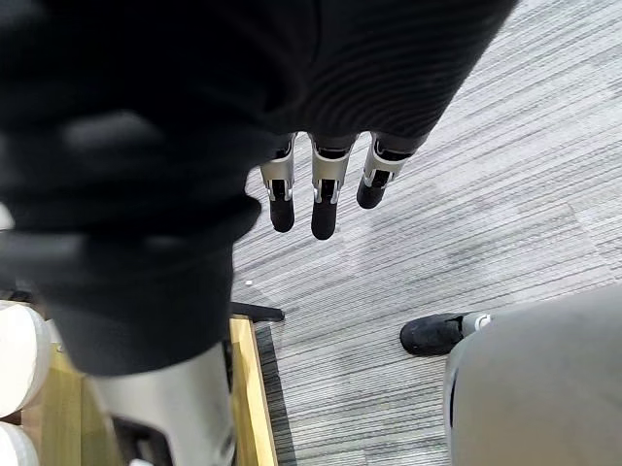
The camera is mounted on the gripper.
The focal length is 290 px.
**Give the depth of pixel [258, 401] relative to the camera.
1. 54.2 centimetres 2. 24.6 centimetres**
1

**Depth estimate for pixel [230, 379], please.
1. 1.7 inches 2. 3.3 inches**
2

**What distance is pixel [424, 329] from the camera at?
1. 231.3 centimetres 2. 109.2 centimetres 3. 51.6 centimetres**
3

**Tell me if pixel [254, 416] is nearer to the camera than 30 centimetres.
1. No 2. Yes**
1

